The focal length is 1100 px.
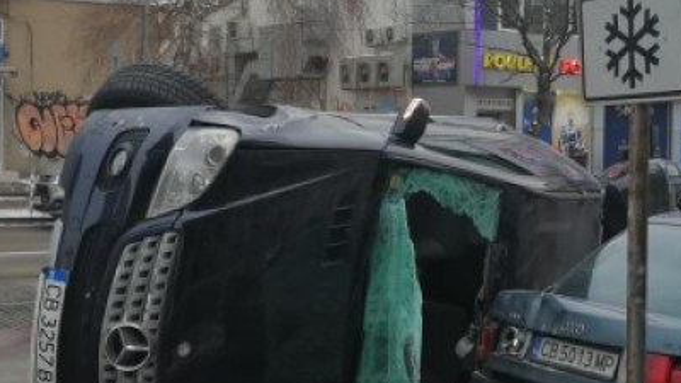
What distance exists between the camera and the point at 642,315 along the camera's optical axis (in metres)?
3.64

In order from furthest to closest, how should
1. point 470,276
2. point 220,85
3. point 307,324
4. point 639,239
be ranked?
point 220,85, point 470,276, point 307,324, point 639,239

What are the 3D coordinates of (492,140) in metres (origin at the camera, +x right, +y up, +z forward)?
(0.79, 0.26, 5.72)

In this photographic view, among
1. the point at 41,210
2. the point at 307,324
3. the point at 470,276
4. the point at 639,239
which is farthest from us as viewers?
the point at 41,210

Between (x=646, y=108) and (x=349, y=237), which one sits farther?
(x=349, y=237)

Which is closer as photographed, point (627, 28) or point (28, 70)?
point (627, 28)

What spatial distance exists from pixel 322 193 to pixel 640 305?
1.37 m

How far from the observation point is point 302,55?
3247 centimetres

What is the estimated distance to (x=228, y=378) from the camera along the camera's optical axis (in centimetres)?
421

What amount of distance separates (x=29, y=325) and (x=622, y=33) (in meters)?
7.74

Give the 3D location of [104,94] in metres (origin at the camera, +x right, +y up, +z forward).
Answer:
(-1.01, 0.42, 4.92)

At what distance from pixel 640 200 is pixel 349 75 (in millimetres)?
30207

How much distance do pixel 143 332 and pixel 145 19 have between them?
20.9 m

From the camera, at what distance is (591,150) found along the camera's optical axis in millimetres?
31041

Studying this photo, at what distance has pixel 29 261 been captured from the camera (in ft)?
50.1

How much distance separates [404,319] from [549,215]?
51.7 inches

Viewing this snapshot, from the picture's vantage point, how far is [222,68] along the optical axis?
94.0 ft

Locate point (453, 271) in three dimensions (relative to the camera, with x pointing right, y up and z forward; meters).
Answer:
(0.57, -0.40, 5.55)

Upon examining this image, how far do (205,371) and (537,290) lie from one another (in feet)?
6.88

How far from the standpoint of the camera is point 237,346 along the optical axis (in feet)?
13.8

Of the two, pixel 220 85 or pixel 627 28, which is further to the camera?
pixel 220 85

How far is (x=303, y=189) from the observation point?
14.2ft

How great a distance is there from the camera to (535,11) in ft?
86.8
